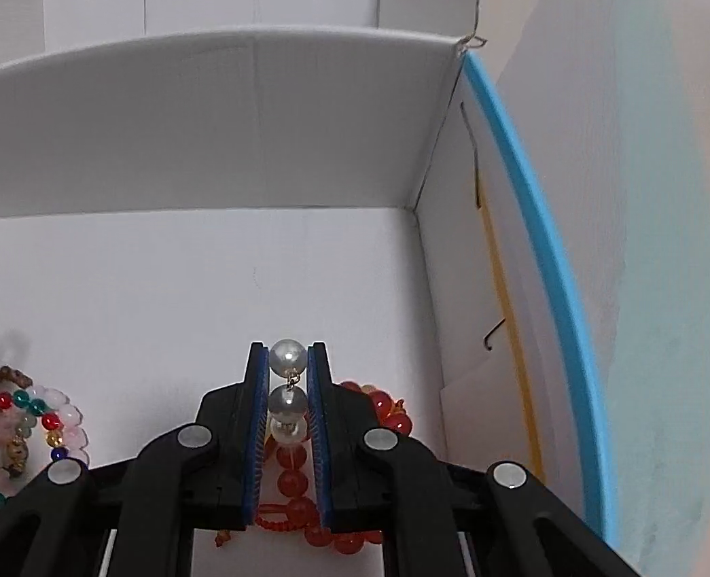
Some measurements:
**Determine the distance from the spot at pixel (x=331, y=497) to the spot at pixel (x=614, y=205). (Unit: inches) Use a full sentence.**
The 3D distance between the spot at pixel (x=331, y=497) and the spot at pixel (x=614, y=205) comes to 12.9 inches.

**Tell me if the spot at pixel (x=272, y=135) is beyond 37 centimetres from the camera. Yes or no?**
No

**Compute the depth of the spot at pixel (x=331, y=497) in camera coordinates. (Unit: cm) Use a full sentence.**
In this image, the depth of the spot at pixel (x=331, y=497) is roughly 6.8 centimetres.

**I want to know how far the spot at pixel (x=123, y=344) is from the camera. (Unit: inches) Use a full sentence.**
The spot at pixel (x=123, y=344) appears at a camera distance of 7.8 inches.

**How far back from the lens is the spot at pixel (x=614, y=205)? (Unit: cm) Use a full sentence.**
From the lens, the spot at pixel (x=614, y=205) is about 29.1 centimetres away.

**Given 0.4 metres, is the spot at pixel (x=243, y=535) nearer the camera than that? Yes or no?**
Yes

